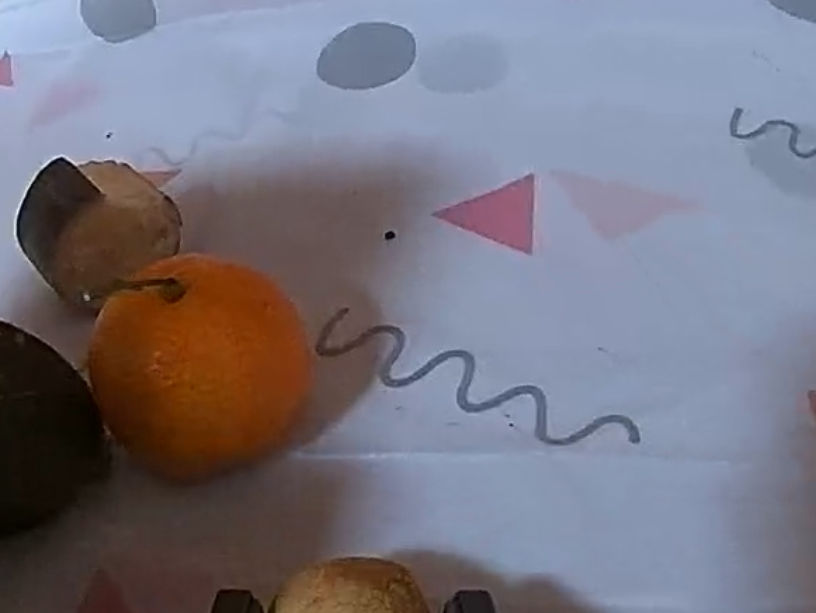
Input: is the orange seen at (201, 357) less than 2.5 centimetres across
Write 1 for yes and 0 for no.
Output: 0
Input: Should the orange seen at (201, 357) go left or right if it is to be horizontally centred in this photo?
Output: right
